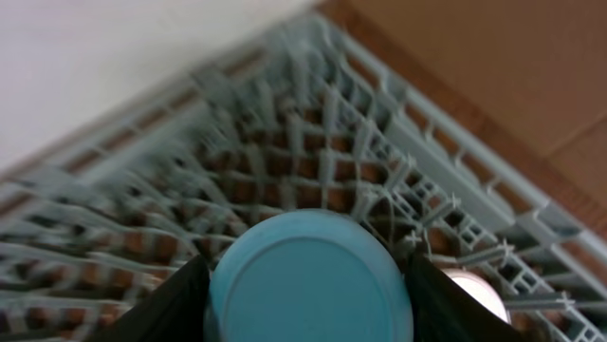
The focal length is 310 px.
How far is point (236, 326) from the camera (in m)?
0.076
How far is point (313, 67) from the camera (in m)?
0.395
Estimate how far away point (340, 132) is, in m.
0.391
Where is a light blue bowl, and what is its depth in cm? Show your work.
Pixel: (308, 284)
Edges: (212, 275), (401, 275)
Size in pixels = 401 - 212 = 189 px
True size: about 4.9 cm
Depth = focal length * true size / size in pixels = 310 * 4.9 / 189 = 8.0 cm
